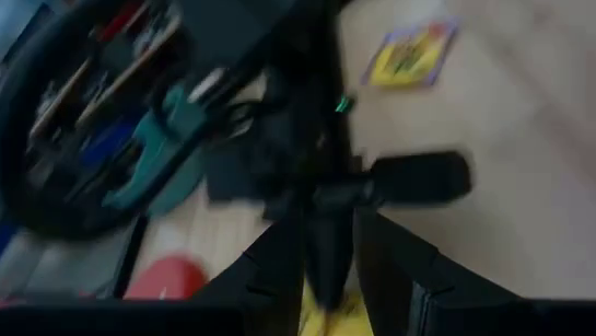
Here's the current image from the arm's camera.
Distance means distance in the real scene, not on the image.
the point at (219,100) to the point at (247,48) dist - 0.498 meters
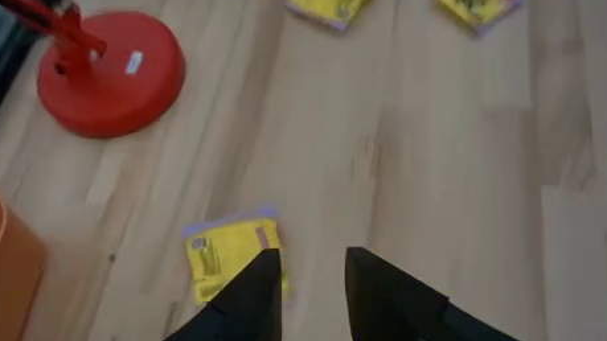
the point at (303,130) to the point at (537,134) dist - 0.211 meters
